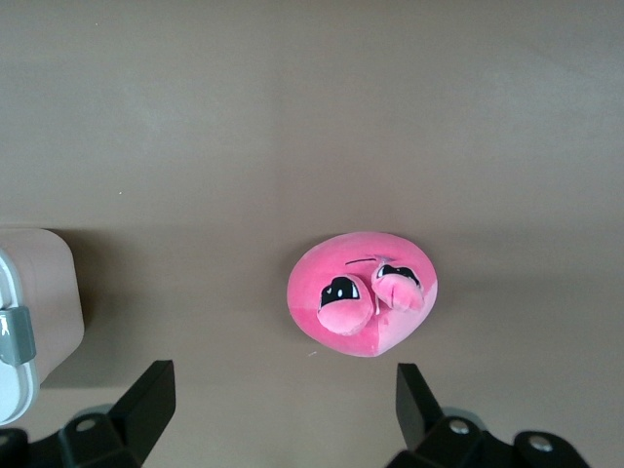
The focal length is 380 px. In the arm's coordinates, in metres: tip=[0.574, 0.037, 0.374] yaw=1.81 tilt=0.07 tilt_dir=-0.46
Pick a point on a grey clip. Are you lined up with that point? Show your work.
Grey clip: pixel (18, 350)
Where the gripper would land: (316, 232)
Error right in the picture: about -0.330 m
Error up in the picture: about -0.107 m
Picture right, in the arm's axes = (cos(yaw), sin(yaw)) = (cos(1.81), sin(1.81)) = (-0.237, 0.972)
Picture up, in the arm's axes = (-sin(yaw), cos(yaw)) = (-0.972, -0.237)
Move = error right * picture right + error up * picture up = -0.330 * (-0.237, 0.972) + (-0.107) * (-0.972, -0.237) = (0.182, -0.295) m
Target = tip + move = (0.574, 0.037) + (0.182, -0.295) = (0.756, -0.258) m
Length of the move = sqrt(0.182^2 + (-0.295)^2) = 0.347 m
Lined up (within 0.02 m)? 0.347 >= 0.02, so no
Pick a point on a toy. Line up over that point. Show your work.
Toy: pixel (363, 288)
Where the gripper would land: (316, 232)
Error right in the picture: about 0.051 m
Error up in the picture: about -0.029 m
Picture right, in the arm's axes = (cos(yaw), sin(yaw)) = (cos(1.81), sin(1.81)) = (-0.237, 0.972)
Picture up, in the arm's axes = (-sin(yaw), cos(yaw)) = (-0.972, -0.237)
Move = error right * picture right + error up * picture up = 0.051 * (-0.237, 0.972) + (-0.029) * (-0.972, -0.237) = (0.016, 0.056) m
Target = tip + move = (0.574, 0.037) + (0.016, 0.056) = (0.590, 0.093) m
Length of the move = sqrt(0.016^2 + 0.056^2) = 0.058 m
Lined up before moving (within 0.02 m)? 0.058 >= 0.02, so no
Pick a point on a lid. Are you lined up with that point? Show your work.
Lid: pixel (18, 370)
Where the gripper would land: (316, 232)
Error right in the picture: about -0.340 m
Error up in the picture: about -0.134 m
Picture right, in the arm's axes = (cos(yaw), sin(yaw)) = (cos(1.81), sin(1.81)) = (-0.237, 0.972)
Picture up, in the arm's axes = (-sin(yaw), cos(yaw)) = (-0.972, -0.237)
Move = error right * picture right + error up * picture up = -0.340 * (-0.237, 0.972) + (-0.134) * (-0.972, -0.237) = (0.211, -0.299) m
Target = tip + move = (0.574, 0.037) + (0.211, -0.299) = (0.785, -0.262) m
Length of the move = sqrt(0.211^2 + (-0.299)^2) = 0.366 m
Lined up (within 0.02 m)? 0.366 >= 0.02, so no
